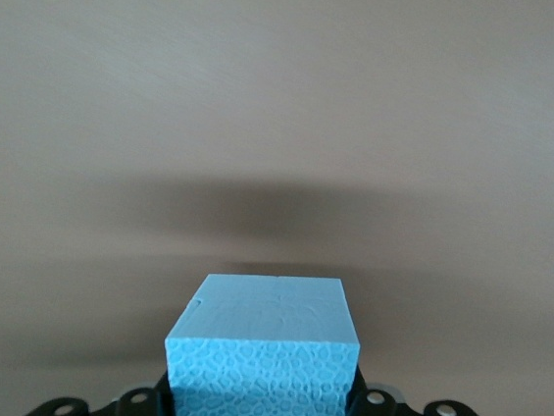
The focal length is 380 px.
which of the spot at pixel (72, 31) and the small light sky-blue matte cube at (261, 356) does the camera see from farther away The spot at pixel (72, 31)
Is the spot at pixel (537, 340) at less than 20cm from the camera? Yes or no? No
Less than 40cm from the camera: is that where the spot at pixel (490, 0) is? Yes or no? Yes
What's the camera's distance to the spot at pixel (103, 154)? A rough figure will do. 20cm
Range to the spot at pixel (57, 105)? A rough figure will do. 19cm
Depth-wise, which is further back, the spot at pixel (403, 103) or the spot at pixel (285, 347)? The spot at pixel (403, 103)
Estimate the true distance between the small light sky-blue matte cube at (261, 356) and the spot at pixel (72, 31). A rough figure will do. 17cm
